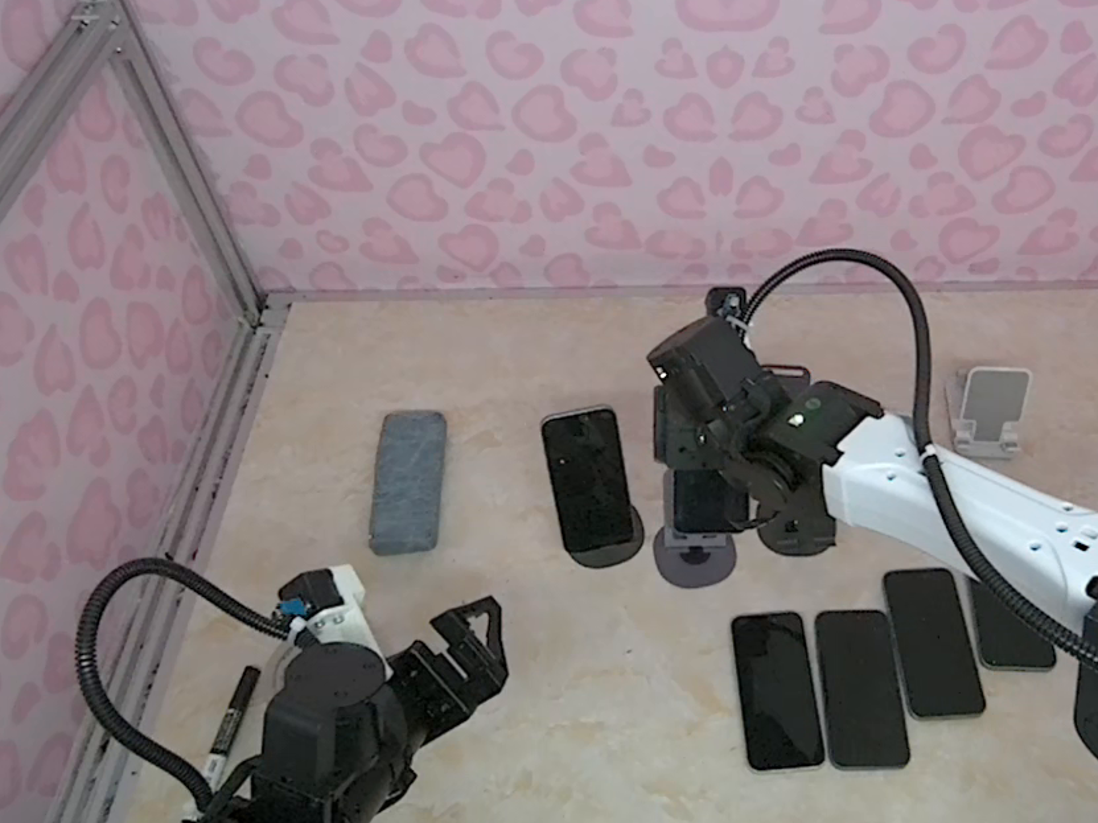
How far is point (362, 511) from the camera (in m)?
1.013
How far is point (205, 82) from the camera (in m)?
1.028
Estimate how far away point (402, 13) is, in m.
0.980
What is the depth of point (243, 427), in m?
1.119
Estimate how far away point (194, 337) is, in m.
1.154
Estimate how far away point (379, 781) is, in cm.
61.8
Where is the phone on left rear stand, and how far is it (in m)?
(584, 449), 0.910 m
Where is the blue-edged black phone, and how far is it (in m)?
(867, 725), 0.875 m
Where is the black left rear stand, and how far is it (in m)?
(596, 535), 0.943 m
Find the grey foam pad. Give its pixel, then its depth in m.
(407, 478), 1.020 m
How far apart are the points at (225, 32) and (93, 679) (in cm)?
69.3
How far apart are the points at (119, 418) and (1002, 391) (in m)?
0.905
